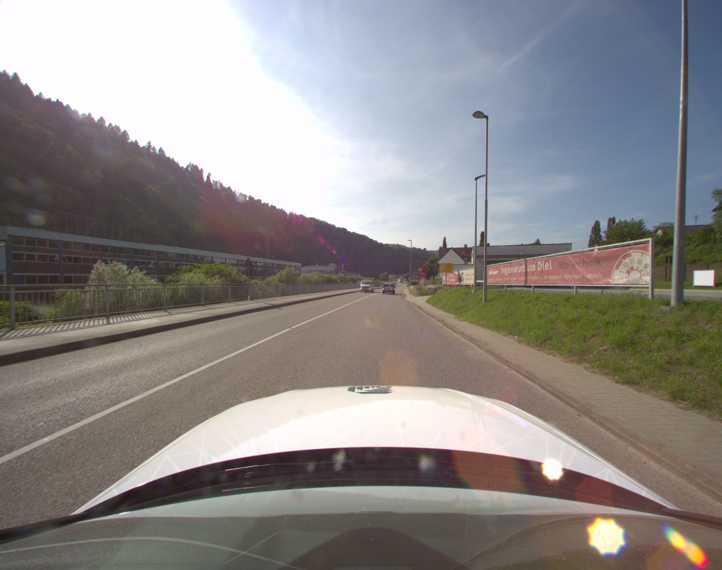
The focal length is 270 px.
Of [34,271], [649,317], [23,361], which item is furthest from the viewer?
[34,271]

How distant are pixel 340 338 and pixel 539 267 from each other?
732cm

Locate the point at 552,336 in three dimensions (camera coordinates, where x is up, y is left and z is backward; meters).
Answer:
(-1.14, -4.09, -5.92)

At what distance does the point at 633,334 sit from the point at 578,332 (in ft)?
3.04

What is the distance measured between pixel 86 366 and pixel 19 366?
1190mm

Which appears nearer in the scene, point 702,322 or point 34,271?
point 702,322

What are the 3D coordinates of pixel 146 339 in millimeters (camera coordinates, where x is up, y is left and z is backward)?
(-1411, 5652, -6937)

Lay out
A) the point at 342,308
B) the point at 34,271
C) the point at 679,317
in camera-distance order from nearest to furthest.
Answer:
the point at 679,317
the point at 342,308
the point at 34,271

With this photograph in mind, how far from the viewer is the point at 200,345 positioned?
6.19m

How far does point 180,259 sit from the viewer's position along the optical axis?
71.5 metres

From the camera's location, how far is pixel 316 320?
10600 millimetres

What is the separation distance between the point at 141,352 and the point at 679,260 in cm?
1044

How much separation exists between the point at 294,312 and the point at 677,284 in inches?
488

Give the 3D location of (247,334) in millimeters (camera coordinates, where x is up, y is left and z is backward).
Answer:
(-1425, 3369, -7698)

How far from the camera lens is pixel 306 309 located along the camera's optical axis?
1476 centimetres

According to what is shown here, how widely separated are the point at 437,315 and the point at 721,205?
5932 centimetres

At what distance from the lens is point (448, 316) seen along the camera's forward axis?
1162 cm

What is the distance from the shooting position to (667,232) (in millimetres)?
51355

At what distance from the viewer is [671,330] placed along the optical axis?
13.4 ft

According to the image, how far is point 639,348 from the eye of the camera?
4.19 m

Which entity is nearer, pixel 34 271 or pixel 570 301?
pixel 570 301

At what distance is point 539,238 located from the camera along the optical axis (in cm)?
7032

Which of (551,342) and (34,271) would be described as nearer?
(551,342)
